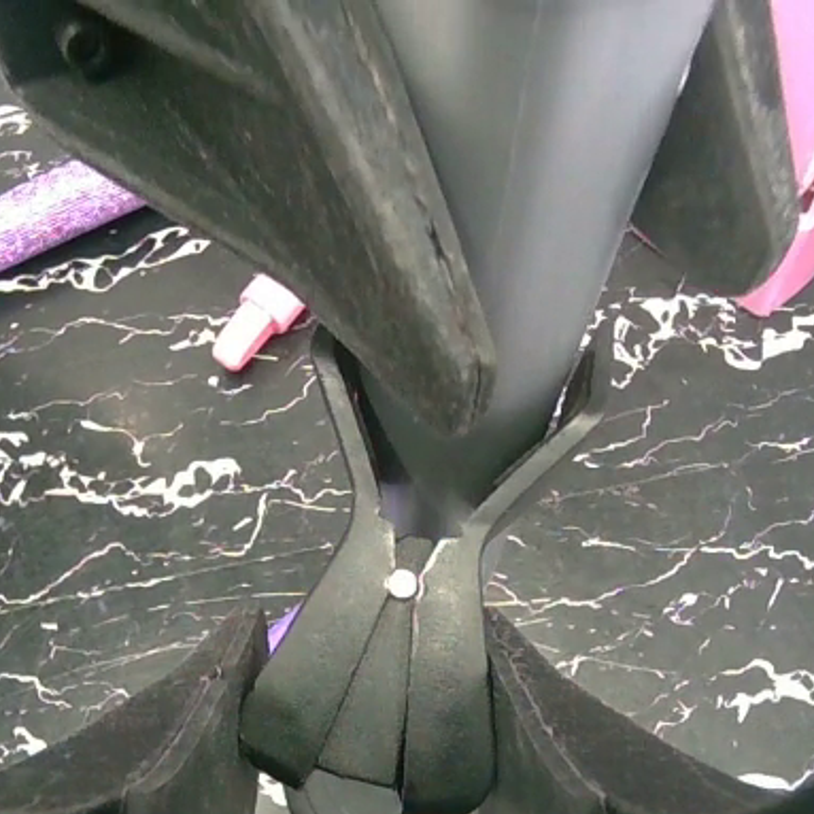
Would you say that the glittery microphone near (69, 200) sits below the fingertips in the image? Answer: no
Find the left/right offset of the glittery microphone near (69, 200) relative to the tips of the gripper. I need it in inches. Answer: 7.3in left
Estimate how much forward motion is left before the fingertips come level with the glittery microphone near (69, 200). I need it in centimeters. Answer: 38.7cm
